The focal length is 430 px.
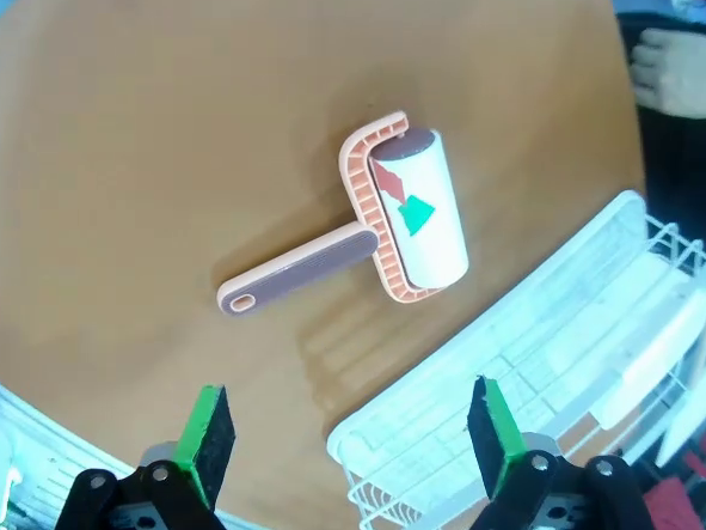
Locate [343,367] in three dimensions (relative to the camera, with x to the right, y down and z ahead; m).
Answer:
(-0.008, 0.089, 0.368)

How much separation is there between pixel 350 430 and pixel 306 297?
0.153 m

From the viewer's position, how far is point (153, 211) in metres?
0.247

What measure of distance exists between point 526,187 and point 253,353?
0.265 metres

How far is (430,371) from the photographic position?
398 millimetres

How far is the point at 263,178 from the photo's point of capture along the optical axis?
0.266m

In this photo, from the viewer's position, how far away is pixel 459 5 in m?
0.254

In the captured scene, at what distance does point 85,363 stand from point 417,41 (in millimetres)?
326

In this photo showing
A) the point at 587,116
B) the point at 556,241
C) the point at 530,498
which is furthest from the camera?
the point at 556,241

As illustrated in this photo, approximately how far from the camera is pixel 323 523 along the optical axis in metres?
0.487

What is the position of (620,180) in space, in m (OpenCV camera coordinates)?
(0.285, -0.091, 0.395)

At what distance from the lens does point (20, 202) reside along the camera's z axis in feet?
0.681

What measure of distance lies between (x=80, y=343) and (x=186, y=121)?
0.175 metres

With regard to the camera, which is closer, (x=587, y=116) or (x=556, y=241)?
(x=587, y=116)

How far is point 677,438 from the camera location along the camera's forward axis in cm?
103.6

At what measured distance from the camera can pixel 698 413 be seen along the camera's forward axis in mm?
1024

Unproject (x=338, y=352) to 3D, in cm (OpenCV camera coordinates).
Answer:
(-1.2, 7.3, 35.8)

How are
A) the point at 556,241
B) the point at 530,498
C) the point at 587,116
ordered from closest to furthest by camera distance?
1. the point at 530,498
2. the point at 587,116
3. the point at 556,241

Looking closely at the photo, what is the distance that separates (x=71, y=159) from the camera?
212 millimetres

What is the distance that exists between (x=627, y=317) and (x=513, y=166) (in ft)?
0.537

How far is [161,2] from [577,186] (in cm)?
37.4

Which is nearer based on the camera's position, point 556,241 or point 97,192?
point 97,192
